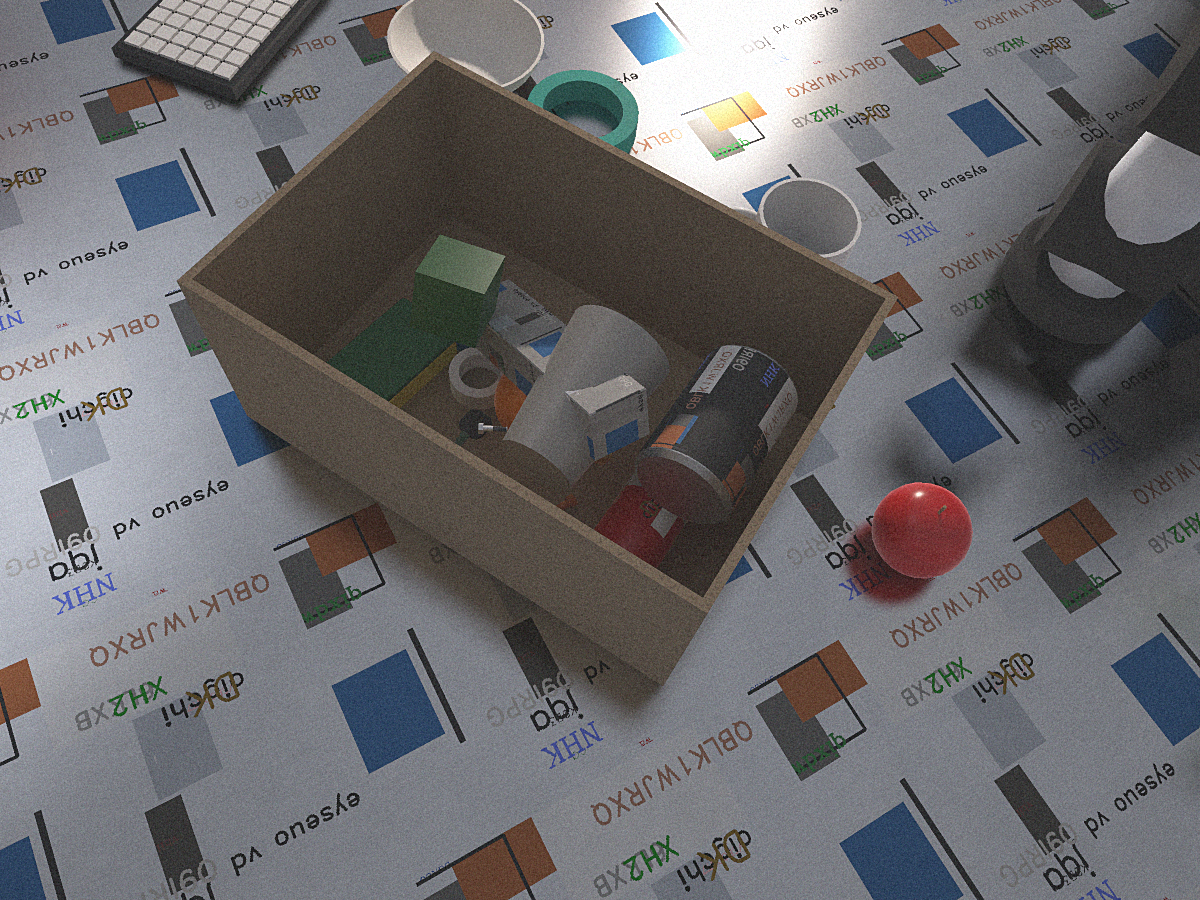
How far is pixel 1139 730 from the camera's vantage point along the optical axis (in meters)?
0.664

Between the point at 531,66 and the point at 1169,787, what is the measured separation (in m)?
0.784

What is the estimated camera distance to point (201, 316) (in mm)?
597

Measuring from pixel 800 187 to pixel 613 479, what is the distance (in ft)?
0.956

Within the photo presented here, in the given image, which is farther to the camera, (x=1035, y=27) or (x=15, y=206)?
(x=1035, y=27)

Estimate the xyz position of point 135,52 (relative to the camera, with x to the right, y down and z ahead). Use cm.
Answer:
(-43.7, -37.4, 87.0)

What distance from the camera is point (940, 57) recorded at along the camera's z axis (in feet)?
3.218

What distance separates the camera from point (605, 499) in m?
0.710

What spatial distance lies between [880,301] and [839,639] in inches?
9.68

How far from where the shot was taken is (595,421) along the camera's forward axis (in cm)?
57.3

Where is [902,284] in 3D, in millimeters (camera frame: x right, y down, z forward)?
(273, -149, 835)

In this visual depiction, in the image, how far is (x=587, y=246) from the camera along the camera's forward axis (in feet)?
2.454

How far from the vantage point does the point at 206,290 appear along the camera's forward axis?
57.0 centimetres

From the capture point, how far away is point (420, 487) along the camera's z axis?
2.015 ft

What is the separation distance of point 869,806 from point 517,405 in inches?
14.50

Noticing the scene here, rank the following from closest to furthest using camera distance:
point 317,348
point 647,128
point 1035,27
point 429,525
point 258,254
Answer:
point 258,254, point 429,525, point 317,348, point 647,128, point 1035,27

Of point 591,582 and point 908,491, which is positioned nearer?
point 591,582
